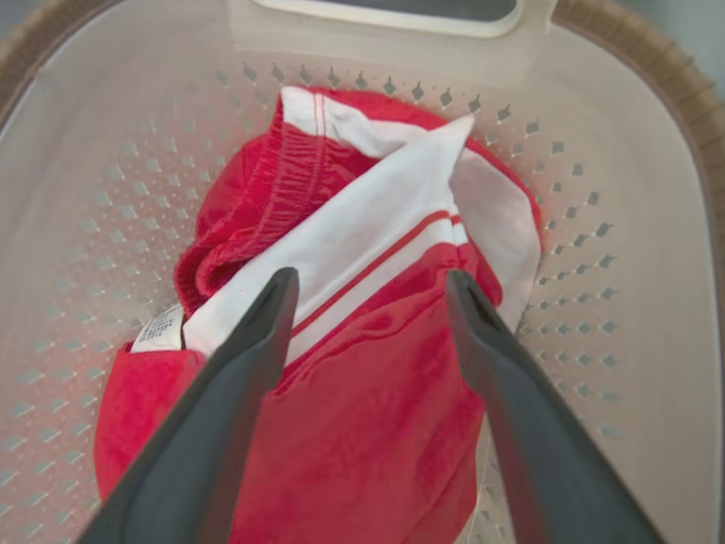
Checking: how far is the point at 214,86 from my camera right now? Roughly 15.2 centimetres
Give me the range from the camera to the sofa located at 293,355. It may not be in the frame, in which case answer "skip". skip
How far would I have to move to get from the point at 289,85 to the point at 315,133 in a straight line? Roughly 2.7 centimetres
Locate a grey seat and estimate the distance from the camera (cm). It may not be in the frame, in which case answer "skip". skip
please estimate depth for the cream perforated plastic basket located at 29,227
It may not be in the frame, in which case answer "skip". Roughly 11.9 centimetres
